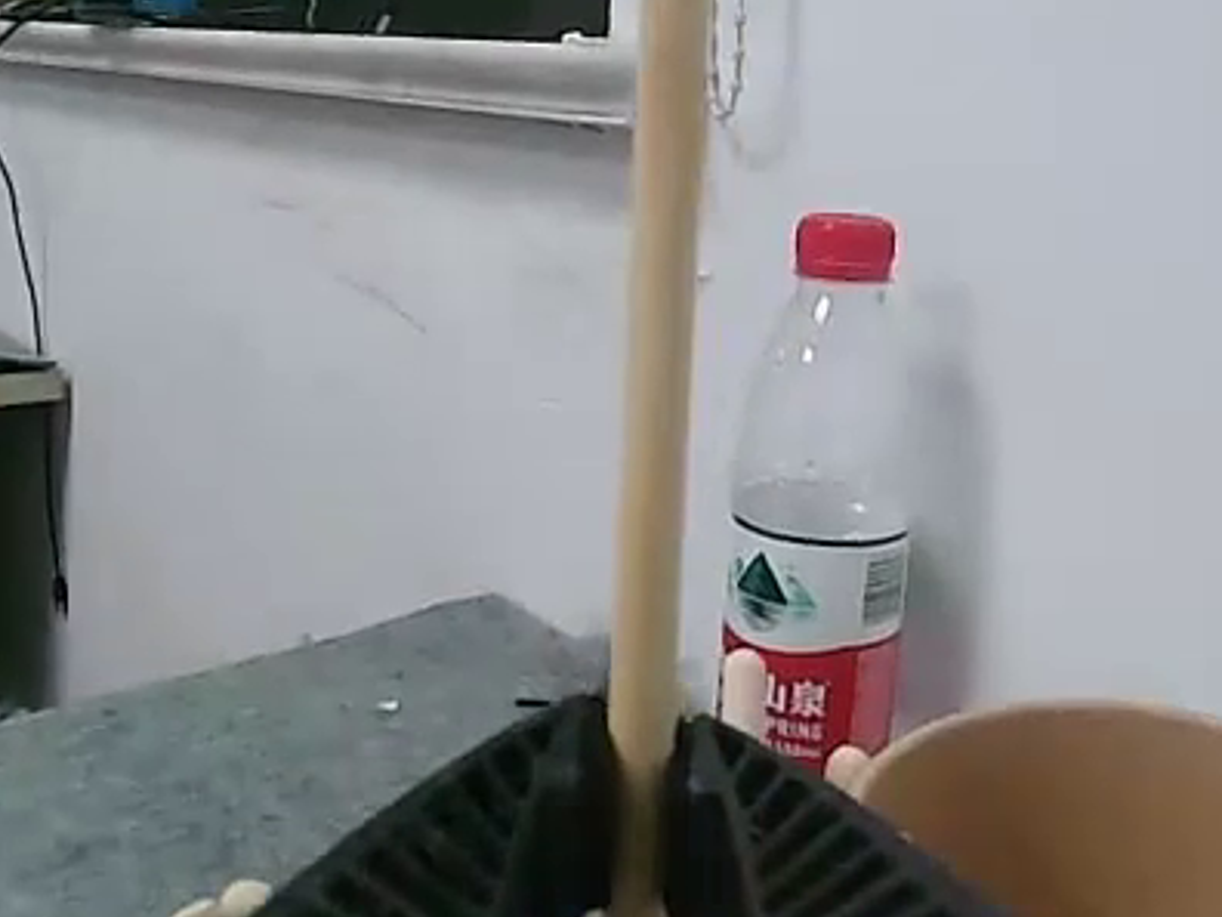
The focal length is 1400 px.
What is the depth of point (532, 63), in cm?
58.3
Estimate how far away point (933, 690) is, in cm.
49.8
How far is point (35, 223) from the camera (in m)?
1.05
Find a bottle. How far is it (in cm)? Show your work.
Location: (816, 591)
Opposite edges: (732, 483), (899, 493)
Size in the image = √((899 − 732)² + (493 − 483)²) = 167 px
Physical size ≈ 5.4 cm
Distance from the camera = focal length × physical size / size in the image = 1400 × 5.4 / 167 = 45.3 cm
